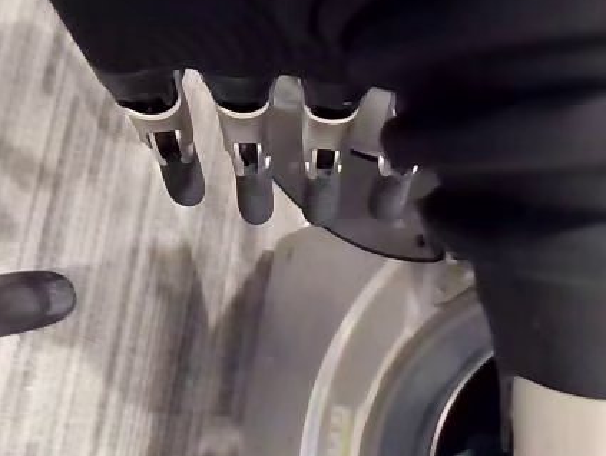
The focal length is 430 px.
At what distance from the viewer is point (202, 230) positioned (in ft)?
2.048

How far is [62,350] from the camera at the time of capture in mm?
526

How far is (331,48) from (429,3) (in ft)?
0.080

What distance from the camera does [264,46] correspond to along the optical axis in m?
0.083

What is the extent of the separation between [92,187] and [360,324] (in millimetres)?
374

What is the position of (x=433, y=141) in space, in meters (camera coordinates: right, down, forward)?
(0.018, -0.012, 0.062)

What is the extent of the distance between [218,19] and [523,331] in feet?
0.233

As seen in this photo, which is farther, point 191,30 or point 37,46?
point 37,46

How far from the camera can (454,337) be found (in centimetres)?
35.3

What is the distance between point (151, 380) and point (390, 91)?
22.52 inches

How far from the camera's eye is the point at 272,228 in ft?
2.194

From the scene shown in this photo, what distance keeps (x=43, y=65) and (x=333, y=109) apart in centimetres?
57.6

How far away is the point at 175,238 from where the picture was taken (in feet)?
1.989

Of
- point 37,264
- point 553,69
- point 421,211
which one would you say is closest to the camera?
point 553,69

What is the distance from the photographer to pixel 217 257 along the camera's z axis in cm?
62.5

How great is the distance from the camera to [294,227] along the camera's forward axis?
682 millimetres

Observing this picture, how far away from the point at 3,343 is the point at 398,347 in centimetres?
43.8

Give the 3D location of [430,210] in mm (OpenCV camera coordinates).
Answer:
(21, -3, 72)

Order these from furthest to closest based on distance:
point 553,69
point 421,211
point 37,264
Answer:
1. point 37,264
2. point 421,211
3. point 553,69

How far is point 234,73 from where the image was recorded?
0.323ft

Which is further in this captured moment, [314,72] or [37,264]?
[37,264]

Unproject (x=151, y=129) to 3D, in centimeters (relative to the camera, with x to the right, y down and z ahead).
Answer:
(-4.8, -3.0, 14.8)
